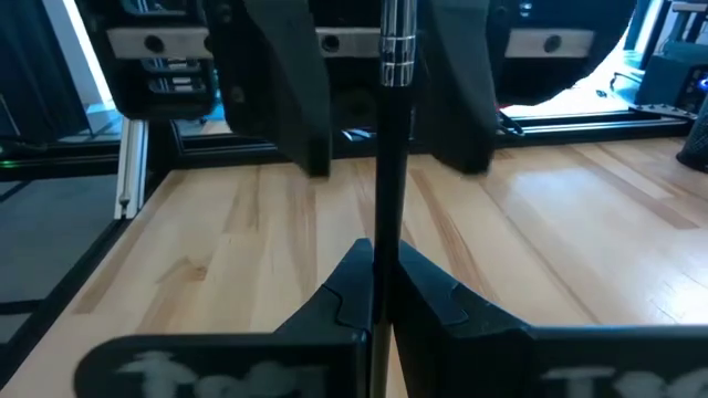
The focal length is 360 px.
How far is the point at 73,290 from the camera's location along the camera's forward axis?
0.275 meters

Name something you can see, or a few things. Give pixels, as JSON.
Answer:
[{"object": "silvery ferrule", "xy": [395, 55]}]

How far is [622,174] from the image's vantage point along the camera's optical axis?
1.359 ft

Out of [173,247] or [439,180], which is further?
[439,180]

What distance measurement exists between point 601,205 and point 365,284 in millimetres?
379

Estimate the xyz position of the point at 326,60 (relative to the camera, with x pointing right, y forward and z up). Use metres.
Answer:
(-0.009, 0.130, 0.049)

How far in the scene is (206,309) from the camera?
25.7 cm

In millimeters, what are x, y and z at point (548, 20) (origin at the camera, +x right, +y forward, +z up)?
(70, 127, 62)

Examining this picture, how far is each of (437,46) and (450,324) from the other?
57mm

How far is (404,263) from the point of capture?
8.7 centimetres

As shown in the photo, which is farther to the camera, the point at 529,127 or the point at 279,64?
the point at 529,127

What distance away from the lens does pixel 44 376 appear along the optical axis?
214mm

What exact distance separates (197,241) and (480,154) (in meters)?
0.314

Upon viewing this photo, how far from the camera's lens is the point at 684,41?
2.843 m

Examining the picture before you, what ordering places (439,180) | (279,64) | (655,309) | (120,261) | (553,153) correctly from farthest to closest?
(553,153) → (439,180) → (120,261) → (655,309) → (279,64)

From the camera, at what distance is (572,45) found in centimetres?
13.2

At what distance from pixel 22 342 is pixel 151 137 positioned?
10.00 inches

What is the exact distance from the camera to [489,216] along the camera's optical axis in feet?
1.145
